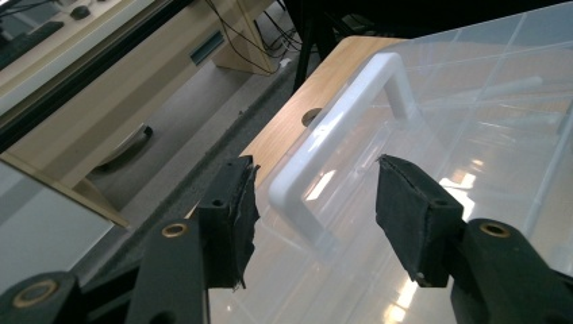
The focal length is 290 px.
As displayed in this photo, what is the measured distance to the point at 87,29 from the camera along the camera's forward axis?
3.589 ft

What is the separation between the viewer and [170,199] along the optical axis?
143.5cm

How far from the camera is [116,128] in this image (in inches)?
49.71

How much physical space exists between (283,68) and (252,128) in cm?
48.8

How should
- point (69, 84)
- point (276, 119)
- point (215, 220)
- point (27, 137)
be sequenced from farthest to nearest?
point (27, 137)
point (69, 84)
point (276, 119)
point (215, 220)

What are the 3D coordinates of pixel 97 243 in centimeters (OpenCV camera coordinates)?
(-86.3, 37.5, 132.7)

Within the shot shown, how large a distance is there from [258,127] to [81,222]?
901mm

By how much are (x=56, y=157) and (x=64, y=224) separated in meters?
0.289

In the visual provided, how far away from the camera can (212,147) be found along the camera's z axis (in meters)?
1.558

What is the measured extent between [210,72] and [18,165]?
1.293 metres

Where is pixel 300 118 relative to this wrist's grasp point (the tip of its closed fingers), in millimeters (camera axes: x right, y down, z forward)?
(16, -89, 438)

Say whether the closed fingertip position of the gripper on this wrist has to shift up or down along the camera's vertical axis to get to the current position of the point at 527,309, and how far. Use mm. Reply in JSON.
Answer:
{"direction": "down", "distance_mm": 16}

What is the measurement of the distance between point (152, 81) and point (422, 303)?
1.351 meters

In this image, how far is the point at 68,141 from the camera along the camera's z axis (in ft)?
3.762

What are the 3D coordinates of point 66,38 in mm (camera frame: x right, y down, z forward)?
(-818, -458, 1080)

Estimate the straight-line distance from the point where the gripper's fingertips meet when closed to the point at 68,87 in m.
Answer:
0.974

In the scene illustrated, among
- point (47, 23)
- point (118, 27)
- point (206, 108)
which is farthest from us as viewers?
point (206, 108)

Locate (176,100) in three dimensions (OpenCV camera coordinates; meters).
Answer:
(-0.755, -0.417, 1.995)

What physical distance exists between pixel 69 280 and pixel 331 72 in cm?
60.2

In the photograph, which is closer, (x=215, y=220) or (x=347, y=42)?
(x=215, y=220)

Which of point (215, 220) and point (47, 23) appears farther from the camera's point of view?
point (47, 23)

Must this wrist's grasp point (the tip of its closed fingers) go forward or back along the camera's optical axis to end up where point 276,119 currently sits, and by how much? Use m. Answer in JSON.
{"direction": "forward", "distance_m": 0.462}

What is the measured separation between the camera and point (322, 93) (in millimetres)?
573

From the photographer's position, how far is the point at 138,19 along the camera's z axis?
3.888 feet

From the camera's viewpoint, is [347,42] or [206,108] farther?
[206,108]

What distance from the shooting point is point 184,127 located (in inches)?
69.49

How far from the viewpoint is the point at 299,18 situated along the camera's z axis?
144.4 centimetres
